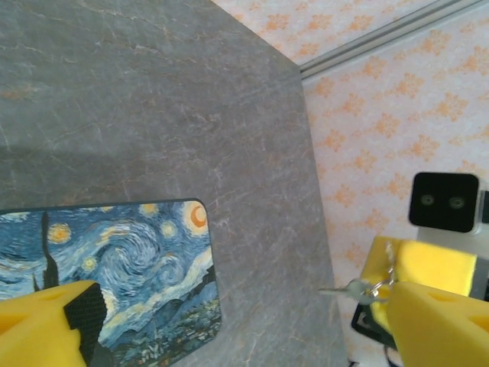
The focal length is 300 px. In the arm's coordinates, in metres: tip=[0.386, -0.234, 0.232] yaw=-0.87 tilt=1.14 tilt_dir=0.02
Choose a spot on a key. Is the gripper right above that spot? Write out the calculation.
Key: pixel (351, 289)
Where the gripper would land: (7, 291)
Gap right in the image ≈ 0.093 m
Gap up in the image ≈ 0.000 m
Image right, in the arm's axes = (cos(yaw), sin(yaw)) = (cos(-0.87), sin(-0.87)) = (0.645, -0.764)
Image up, in the arm's axes = (-sin(yaw), cos(yaw)) = (0.764, 0.645)
Move = gap right × image right + gap up × image up = 0.093 × (0.645, -0.764) + 0.000 × (0.764, 0.645) = (0.060, -0.071) m
New position = tip + move = (0.386, -0.234) + (0.060, -0.071) = (0.446, -0.305) m
Distance to move = √(0.060² + (-0.071)²) = 0.093 m
Lined up (within 0.02 m)? 0.093 ≥ 0.02, so no
